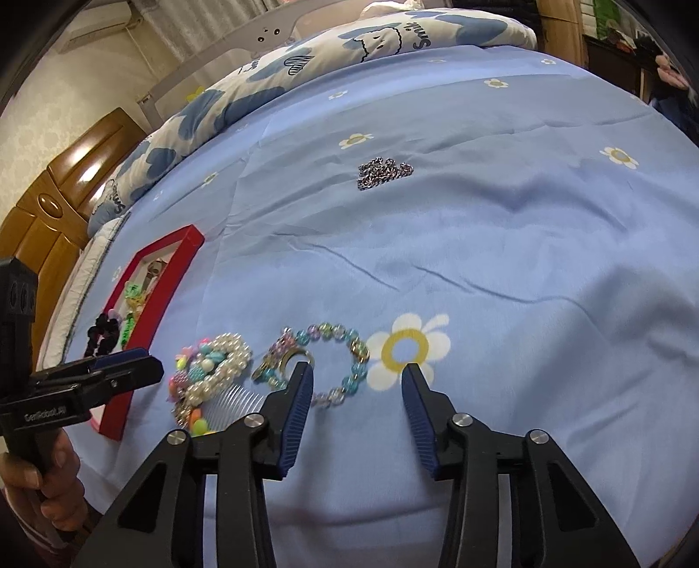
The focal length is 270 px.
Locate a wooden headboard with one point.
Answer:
(48,206)

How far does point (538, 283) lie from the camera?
124 millimetres

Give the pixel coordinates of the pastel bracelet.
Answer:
(332, 363)

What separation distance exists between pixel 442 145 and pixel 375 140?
0.091m

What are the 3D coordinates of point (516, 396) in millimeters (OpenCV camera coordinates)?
(67, 40, 92)

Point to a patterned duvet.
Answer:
[350, 44]

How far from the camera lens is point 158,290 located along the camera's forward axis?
0.809 feet

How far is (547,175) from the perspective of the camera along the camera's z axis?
158 mm

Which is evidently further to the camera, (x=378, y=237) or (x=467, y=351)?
(x=378, y=237)

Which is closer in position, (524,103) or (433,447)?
(433,447)

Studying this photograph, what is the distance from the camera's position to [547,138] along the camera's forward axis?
0.645 feet

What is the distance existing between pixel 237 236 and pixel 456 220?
22.8cm

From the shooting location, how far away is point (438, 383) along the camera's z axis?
0.118 metres

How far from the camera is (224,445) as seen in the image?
0.064 metres

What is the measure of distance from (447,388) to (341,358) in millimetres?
62

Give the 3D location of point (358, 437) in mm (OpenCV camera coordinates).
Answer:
(2, 66, 119)

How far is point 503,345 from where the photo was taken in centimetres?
11.0

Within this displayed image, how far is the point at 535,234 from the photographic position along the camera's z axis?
0.477 feet

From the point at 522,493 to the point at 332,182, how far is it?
29.0 cm

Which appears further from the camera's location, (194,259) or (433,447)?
(194,259)
